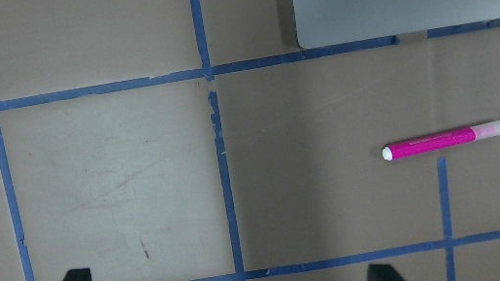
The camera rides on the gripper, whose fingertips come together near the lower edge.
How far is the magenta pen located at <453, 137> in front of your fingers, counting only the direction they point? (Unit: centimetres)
32.8 cm
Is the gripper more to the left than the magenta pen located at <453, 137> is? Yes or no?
Yes
